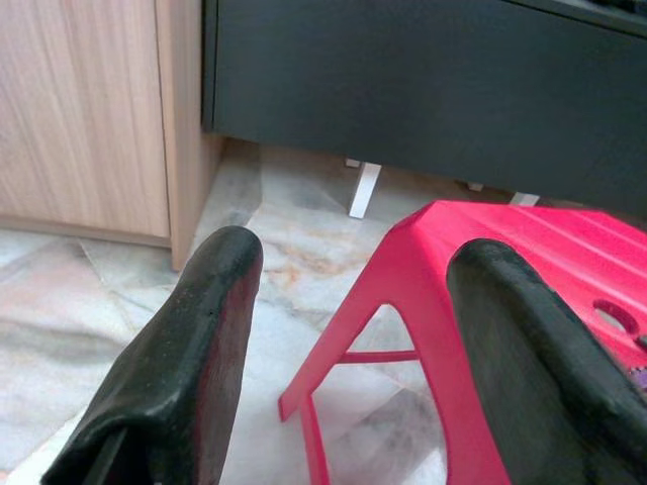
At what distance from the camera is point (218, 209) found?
0.974m

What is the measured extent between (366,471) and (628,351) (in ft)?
1.531

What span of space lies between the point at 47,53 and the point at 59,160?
0.169 m

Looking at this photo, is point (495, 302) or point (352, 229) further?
point (352, 229)

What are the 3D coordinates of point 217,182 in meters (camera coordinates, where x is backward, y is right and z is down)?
(-1.046, -0.281, -0.146)

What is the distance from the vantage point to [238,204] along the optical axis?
39.48 inches

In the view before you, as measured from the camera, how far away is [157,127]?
0.598m

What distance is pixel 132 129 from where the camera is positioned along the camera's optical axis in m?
0.600

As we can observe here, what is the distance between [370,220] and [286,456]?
0.625 metres

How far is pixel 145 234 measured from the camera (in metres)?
0.750

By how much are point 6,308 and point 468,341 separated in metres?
0.820

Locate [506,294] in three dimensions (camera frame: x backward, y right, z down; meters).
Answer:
(-0.078, 0.034, 0.011)

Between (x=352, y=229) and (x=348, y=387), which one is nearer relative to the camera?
(x=348, y=387)

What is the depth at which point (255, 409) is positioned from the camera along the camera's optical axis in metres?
0.653

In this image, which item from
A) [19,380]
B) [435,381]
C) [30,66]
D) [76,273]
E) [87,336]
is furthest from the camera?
[76,273]

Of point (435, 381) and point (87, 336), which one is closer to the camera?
point (435, 381)

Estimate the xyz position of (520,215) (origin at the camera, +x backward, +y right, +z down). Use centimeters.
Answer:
(-39.3, 18.4, -2.3)

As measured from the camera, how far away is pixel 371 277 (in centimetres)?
40.0

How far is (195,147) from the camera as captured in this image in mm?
764

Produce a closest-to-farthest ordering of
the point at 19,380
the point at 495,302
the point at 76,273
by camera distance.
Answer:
the point at 495,302
the point at 19,380
the point at 76,273

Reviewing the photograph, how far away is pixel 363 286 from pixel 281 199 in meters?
0.681

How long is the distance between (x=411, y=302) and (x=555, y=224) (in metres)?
0.177

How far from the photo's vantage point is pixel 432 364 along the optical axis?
0.293 metres
